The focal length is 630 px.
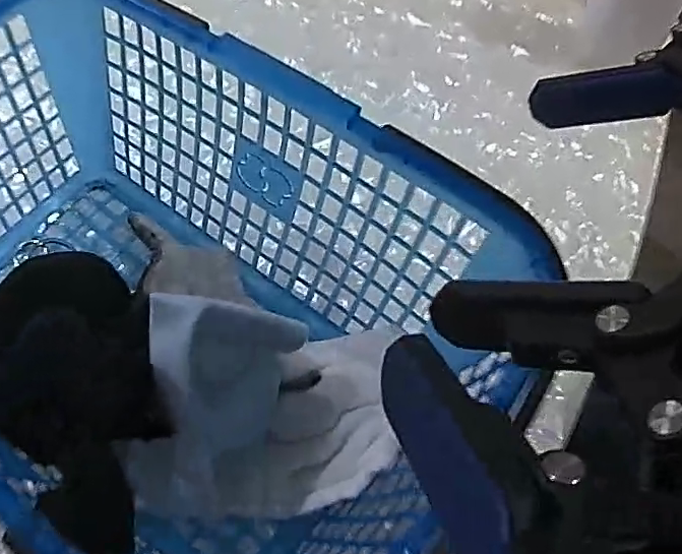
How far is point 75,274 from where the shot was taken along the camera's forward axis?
9.43 inches

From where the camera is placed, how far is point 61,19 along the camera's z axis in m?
0.243

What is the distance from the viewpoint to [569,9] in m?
0.491

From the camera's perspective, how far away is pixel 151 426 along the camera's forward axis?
0.661ft

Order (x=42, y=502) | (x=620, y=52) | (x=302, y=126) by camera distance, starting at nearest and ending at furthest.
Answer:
(x=42, y=502)
(x=302, y=126)
(x=620, y=52)

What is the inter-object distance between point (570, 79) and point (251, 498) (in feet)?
0.676

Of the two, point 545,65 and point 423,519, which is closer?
point 423,519

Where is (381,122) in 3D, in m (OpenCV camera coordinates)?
(0.028, -0.097, 0.392)

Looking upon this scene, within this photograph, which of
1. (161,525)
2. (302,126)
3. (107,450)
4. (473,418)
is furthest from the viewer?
(161,525)

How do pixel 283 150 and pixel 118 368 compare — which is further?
pixel 283 150

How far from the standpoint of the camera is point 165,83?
0.840 ft

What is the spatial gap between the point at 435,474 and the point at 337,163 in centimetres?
15.5

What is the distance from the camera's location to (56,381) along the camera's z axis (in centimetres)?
18.5

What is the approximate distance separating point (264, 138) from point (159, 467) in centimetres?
13.6

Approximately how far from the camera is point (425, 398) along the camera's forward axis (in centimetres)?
10.8

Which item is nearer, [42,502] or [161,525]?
[42,502]

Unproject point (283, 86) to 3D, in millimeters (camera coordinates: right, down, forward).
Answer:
(-20, -70, 222)

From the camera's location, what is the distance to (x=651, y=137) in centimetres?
42.9

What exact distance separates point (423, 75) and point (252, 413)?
0.906 feet

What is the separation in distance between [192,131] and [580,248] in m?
0.247

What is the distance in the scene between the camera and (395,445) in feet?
0.815

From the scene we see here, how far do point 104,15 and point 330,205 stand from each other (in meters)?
0.130

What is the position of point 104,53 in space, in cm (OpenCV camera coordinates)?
(-10.7, -10.3, 25.9)
